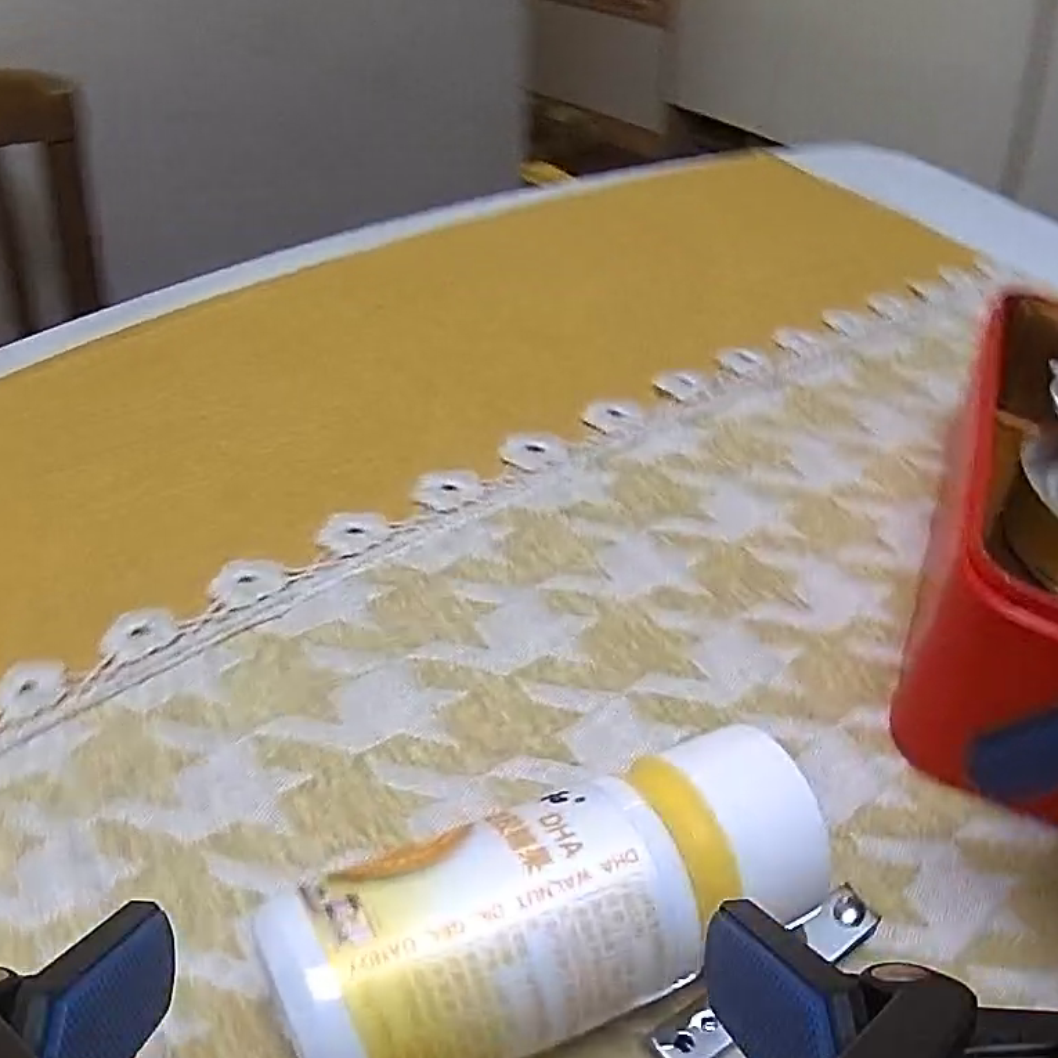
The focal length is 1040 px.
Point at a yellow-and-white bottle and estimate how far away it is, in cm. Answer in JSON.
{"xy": [470, 949], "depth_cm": 16.6}
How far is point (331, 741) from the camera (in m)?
0.250
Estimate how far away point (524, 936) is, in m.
0.169
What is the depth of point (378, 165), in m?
1.166
